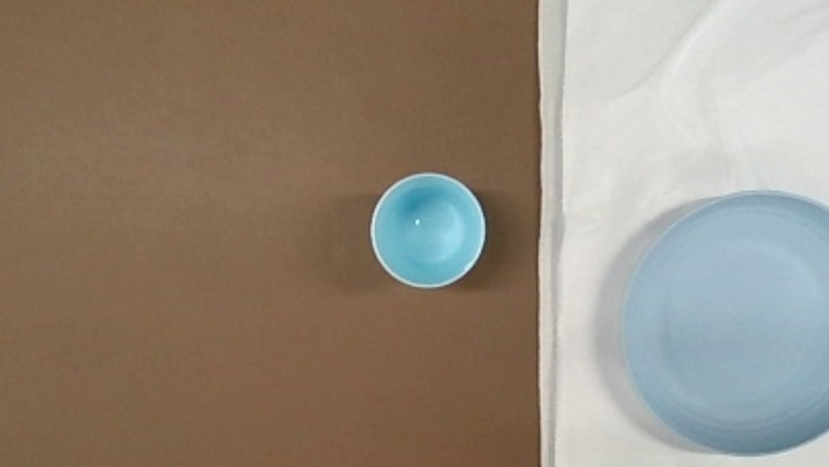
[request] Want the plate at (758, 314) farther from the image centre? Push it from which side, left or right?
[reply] left
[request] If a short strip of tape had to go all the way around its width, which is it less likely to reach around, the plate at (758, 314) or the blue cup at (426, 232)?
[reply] the plate
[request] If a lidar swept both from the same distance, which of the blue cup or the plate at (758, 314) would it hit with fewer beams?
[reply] the blue cup
